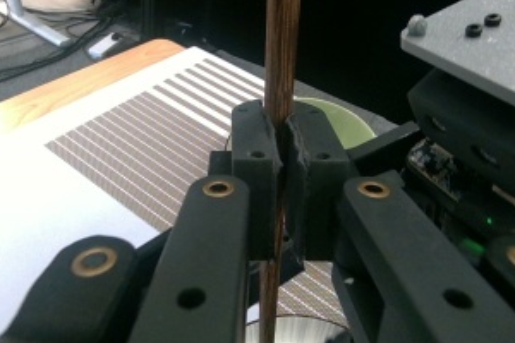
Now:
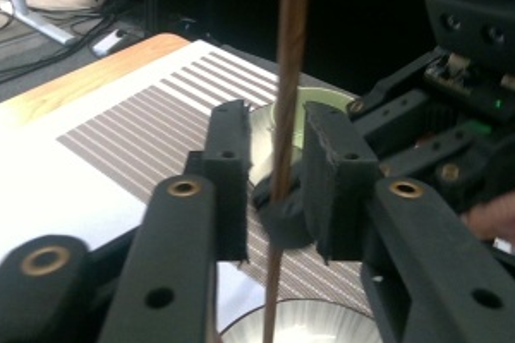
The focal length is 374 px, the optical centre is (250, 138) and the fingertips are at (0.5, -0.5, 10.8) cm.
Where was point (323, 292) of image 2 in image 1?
[313, 307]
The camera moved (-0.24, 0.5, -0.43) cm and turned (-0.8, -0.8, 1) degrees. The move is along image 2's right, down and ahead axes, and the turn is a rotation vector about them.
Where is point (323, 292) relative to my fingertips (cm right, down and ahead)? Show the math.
Same point in image 1: (313, 307)
Lens distortion: small
With the camera's turn undone = (313, 307) rotated by (0.8, 0.8, -1) degrees = (321, 300)
Disparity in y = 300 − 292 = 8 px, too small to triangulate
Depth ≈ 31.9 cm
Right of the camera = (x − centre x) × depth / focal length = (323 − 250) × 31.9 / 374 = 6.2 cm
Down from the camera = (y − centre y) × depth / focal length = (292 − 138) × 31.9 / 374 = 13.1 cm
Offset = (right, down, depth) − fingertips = (6.2, 13.1, 31.9) − (0.5, -0.5, 10.8) = (5.7, 13.6, 21.1) cm
Between the fingers? no
